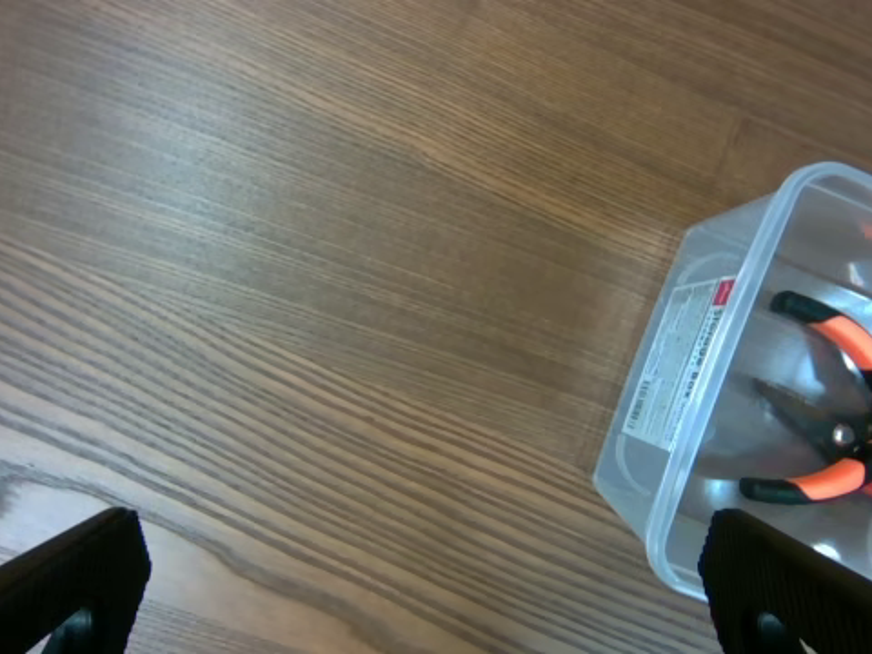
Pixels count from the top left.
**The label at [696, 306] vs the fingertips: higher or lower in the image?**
higher

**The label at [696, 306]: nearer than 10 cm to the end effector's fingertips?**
no

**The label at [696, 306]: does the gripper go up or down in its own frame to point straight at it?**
down

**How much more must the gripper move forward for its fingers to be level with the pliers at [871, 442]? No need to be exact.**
19 cm

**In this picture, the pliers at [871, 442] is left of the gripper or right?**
right

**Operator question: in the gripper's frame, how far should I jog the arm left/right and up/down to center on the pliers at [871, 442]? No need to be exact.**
right: 24 cm, down: 12 cm

